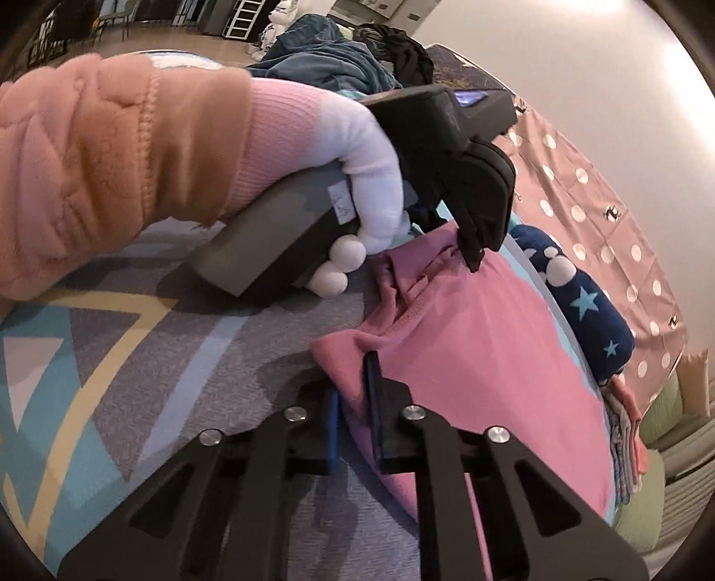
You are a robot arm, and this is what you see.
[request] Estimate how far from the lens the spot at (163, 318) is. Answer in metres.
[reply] That's 0.090 metres.
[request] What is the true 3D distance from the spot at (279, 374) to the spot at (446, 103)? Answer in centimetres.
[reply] That's roughly 13.0 centimetres.
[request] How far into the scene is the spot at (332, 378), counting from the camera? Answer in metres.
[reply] 0.098 metres.
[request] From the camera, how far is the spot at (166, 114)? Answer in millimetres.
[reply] 56 millimetres from the camera.
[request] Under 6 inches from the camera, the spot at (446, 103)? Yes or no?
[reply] Yes
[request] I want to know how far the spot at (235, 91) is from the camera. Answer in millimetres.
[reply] Somewhere near 65 millimetres.
